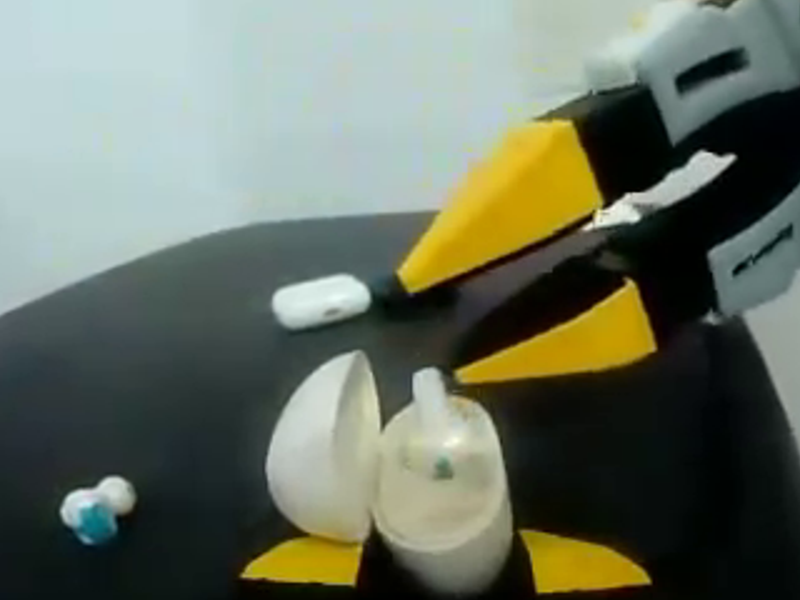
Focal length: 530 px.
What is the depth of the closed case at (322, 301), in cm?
31.8
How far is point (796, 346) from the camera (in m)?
0.602
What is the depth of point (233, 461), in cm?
17.5
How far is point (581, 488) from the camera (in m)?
0.144
